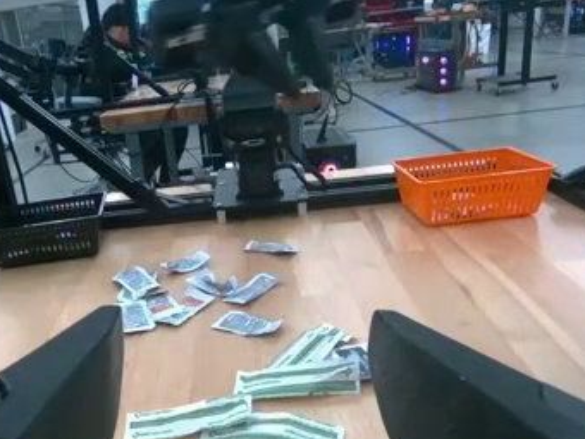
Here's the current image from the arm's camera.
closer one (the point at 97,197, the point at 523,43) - The point at 97,197.
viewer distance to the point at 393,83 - 191.2 in.
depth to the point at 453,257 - 23.6 in.
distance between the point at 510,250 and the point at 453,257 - 2.2 in.
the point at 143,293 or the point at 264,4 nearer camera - The point at 264,4.
